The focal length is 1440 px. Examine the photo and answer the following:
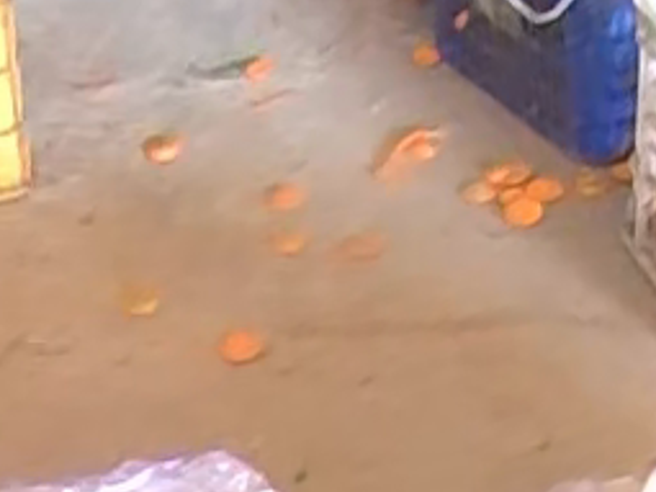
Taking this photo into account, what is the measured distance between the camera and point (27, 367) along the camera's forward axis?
55.70 inches

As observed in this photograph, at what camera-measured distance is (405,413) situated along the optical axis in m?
1.24

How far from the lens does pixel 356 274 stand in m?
1.51

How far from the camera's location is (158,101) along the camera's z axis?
183.4 cm

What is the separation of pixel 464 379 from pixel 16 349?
17.28 inches

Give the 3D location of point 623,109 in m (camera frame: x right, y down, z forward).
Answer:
(0.324, -0.149, 1.554)

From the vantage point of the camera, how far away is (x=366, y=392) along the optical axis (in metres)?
1.27

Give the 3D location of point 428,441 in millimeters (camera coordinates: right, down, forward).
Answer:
(87, 169, 1239)

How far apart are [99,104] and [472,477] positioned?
82.2 centimetres

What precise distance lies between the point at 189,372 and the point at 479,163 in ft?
1.45

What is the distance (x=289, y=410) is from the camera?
4.258 ft

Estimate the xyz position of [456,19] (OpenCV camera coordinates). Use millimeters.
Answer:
(158, -277, 1755)

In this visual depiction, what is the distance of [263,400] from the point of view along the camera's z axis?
1321 millimetres

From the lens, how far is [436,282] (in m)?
1.47

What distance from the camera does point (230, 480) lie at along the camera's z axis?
37.46 inches
